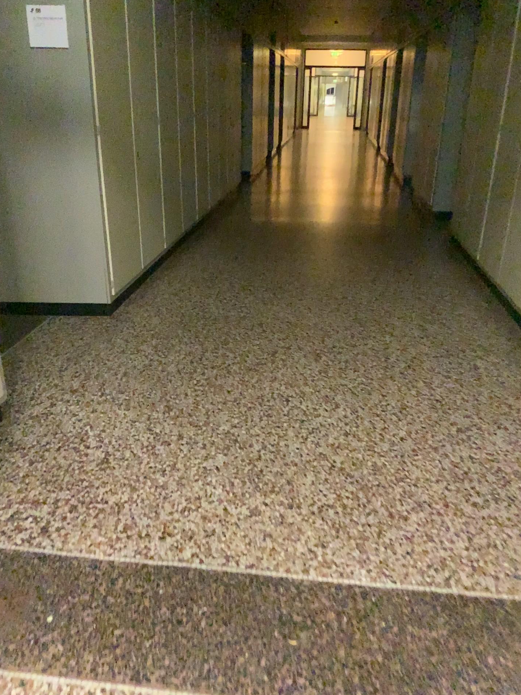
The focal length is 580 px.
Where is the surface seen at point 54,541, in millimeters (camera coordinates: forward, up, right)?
(1920, -639, -678)

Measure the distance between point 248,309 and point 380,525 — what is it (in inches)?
87.5

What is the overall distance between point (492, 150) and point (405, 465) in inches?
119

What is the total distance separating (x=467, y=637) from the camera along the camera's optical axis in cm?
161

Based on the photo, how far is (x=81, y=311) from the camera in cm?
381

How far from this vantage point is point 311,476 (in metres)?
2.28

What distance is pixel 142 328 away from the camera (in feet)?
12.0

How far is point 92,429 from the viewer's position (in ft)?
8.38

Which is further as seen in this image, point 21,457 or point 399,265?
point 399,265

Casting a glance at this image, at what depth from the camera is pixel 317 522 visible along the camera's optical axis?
2.03m

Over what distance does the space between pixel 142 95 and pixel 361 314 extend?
218 centimetres

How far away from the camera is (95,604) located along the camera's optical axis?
169 centimetres

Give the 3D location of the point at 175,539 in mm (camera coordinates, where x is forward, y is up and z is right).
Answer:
(1947, -639, -285)

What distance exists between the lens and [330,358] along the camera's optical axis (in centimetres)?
327

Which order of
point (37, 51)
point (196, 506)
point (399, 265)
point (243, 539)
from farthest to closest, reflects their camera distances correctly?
point (399, 265)
point (37, 51)
point (196, 506)
point (243, 539)

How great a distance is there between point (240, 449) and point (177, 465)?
28 centimetres

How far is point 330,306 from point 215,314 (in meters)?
0.81

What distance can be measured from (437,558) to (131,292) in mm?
3025

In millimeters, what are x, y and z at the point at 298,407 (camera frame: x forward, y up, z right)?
(2763, -285, 178)

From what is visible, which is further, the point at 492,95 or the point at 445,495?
the point at 492,95

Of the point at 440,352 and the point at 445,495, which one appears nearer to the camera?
the point at 445,495

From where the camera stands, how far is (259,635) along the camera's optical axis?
5.28 feet

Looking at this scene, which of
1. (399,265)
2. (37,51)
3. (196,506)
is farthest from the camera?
(399,265)
